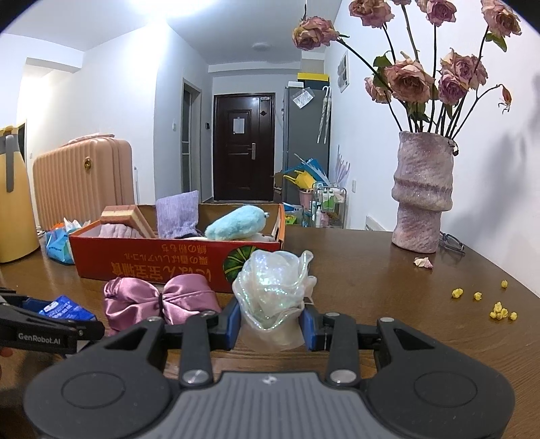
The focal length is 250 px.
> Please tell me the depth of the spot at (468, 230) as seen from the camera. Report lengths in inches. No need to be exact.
20
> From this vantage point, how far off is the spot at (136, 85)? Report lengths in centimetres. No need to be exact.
217
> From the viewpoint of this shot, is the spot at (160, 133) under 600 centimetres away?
Yes.
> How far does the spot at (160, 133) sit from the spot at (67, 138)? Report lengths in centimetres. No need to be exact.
150
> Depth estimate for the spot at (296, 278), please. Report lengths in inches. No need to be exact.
5
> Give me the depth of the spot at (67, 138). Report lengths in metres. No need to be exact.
2.36
